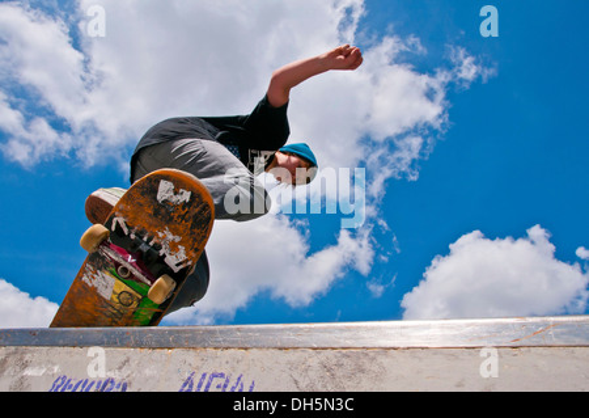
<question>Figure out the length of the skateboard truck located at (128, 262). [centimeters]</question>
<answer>23 cm</answer>
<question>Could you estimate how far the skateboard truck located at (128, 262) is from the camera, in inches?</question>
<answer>41 in</answer>
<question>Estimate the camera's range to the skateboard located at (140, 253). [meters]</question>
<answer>1.04 m</answer>
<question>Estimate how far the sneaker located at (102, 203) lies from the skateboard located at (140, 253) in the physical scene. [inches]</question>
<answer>10 in</answer>
